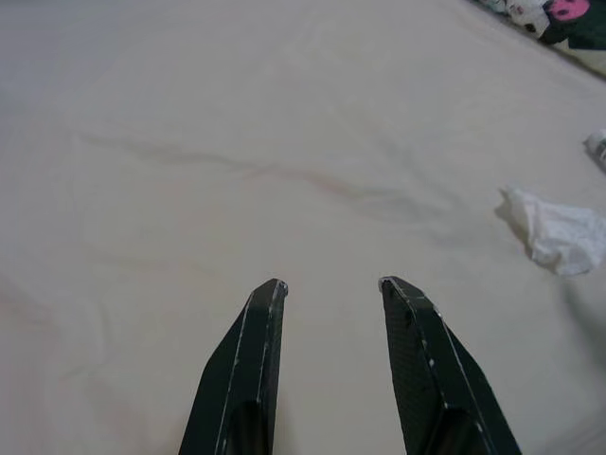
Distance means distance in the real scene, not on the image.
How far would I have to move to get from the point at (222, 378) to the point at (235, 70) in a straight line? Answer in a sentence.
It comes to 0.470 m.
the point at (534, 45) vs the point at (222, 378), which is further away
Answer in a sentence.
It would be the point at (534, 45).
What's the as-the-crow-flies distance from the point at (584, 335) to the point at (243, 91)? Tell me briefly.
Best guess: 0.395 m.
distance from camera to the point at (471, 256)? Tell me briefly.
Maybe 0.296 m.
Which would the camera see as farther away: the point at (584, 335) or the point at (367, 113)? Tell me briefly.
Probably the point at (367, 113).
The point at (243, 91) is how far from the camera? Tell me briefly.
Close to 0.447 m.
